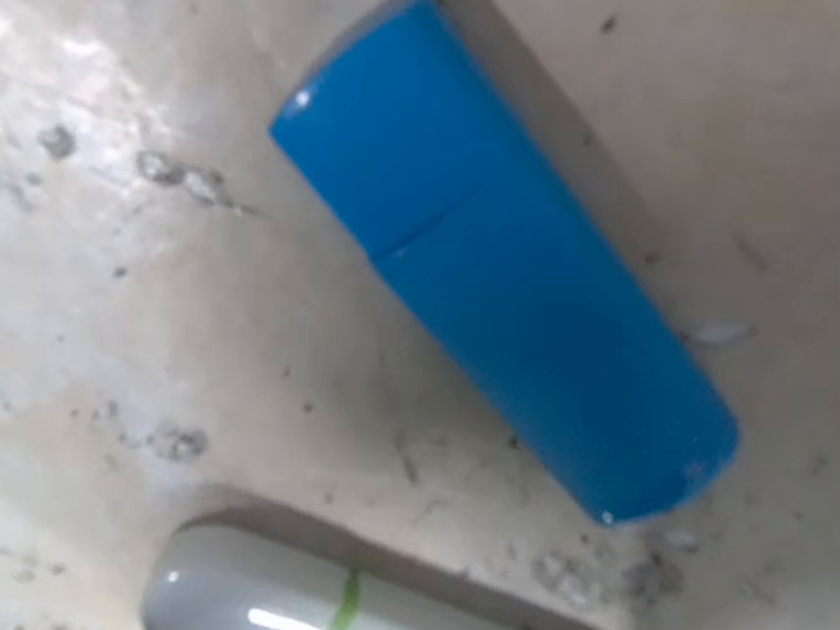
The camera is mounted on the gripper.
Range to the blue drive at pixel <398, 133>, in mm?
68

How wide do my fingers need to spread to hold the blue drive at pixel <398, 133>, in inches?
0.6

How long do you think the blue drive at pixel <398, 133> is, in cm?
5.1

